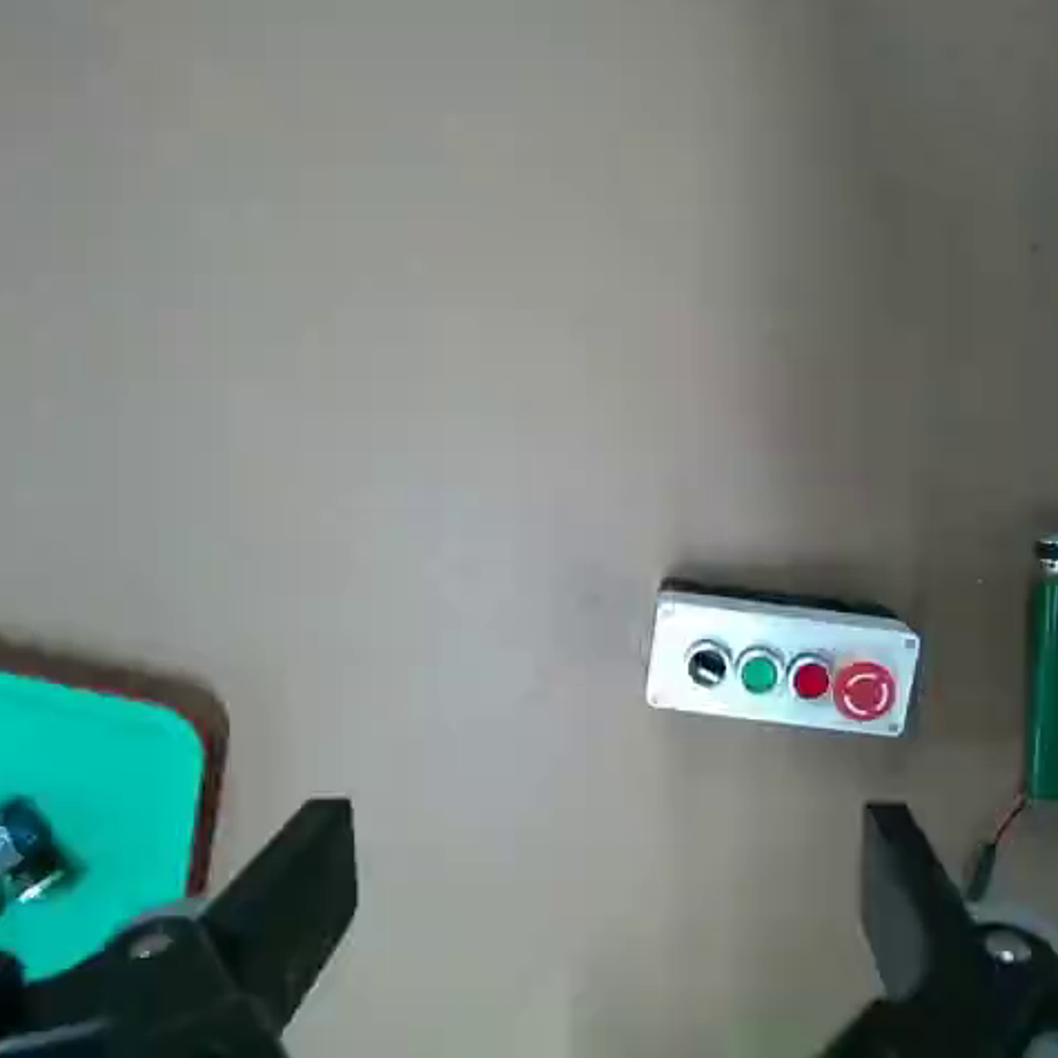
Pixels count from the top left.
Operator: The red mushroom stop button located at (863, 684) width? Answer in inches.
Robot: My estimate is 1.5 in.
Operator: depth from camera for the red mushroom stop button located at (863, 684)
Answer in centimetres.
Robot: I'd say 54.1 cm.
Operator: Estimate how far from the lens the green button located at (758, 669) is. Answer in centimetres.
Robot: It's 54.9 cm away.
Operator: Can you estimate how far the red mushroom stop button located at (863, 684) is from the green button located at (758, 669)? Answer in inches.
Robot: About 2.6 in, straight-line.
